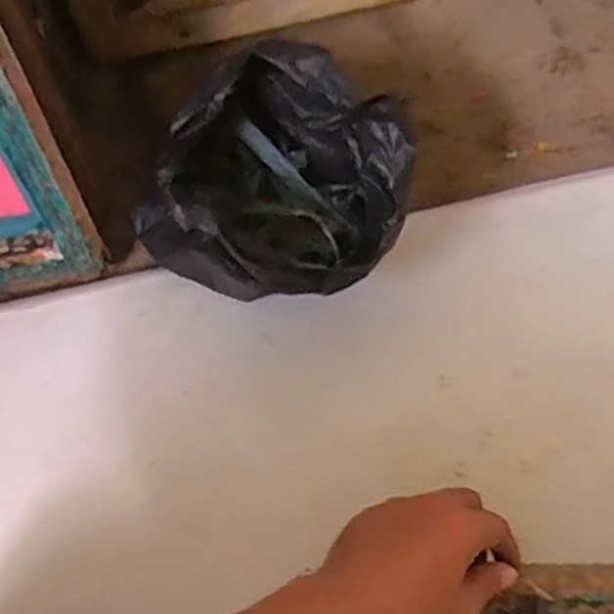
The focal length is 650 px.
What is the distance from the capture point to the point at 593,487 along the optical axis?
19.18 inches

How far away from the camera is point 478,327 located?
1.717ft

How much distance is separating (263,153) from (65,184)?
141mm

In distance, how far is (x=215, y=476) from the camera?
481 millimetres

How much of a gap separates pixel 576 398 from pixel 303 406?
21.5 centimetres

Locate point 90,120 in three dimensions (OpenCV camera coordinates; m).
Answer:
(-0.187, -0.161, 0.560)

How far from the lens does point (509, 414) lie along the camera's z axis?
19.88 inches

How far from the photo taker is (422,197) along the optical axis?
59.7 centimetres

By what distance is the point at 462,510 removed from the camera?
0.409 meters

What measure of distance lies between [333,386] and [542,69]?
36.6 cm

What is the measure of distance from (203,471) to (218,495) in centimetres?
2.0

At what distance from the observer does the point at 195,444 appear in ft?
1.595

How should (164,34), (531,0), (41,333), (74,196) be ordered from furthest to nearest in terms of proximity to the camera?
(531,0)
(164,34)
(41,333)
(74,196)

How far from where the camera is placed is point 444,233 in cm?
54.2

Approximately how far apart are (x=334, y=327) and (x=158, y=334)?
137 millimetres

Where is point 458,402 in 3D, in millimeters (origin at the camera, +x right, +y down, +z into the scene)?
(117, 74, 504)

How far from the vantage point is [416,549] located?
1.256 feet

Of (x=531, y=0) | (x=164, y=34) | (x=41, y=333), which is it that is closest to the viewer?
(x=41, y=333)

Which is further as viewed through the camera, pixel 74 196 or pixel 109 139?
pixel 109 139

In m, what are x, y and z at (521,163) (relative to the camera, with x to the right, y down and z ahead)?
(0.198, -0.132, 0.600)

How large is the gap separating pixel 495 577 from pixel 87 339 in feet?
1.105

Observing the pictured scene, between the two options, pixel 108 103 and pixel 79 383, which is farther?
pixel 108 103
